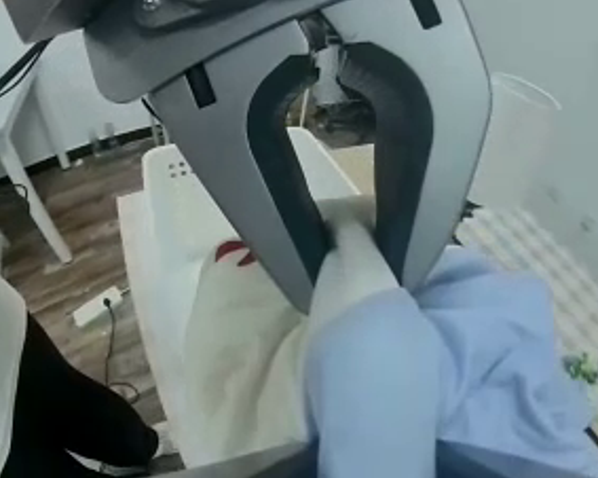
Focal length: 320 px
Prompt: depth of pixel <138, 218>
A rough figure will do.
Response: 68 centimetres

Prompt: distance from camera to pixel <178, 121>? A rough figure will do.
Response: 11 centimetres

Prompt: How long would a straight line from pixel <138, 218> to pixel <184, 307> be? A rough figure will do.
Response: 25 centimetres

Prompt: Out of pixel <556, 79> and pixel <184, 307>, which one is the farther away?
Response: Pixel <556, 79>

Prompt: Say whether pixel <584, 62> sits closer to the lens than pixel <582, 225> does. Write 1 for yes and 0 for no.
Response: 1

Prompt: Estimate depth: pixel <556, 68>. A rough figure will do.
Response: 129 centimetres

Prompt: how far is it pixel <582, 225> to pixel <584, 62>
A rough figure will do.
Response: 92 centimetres

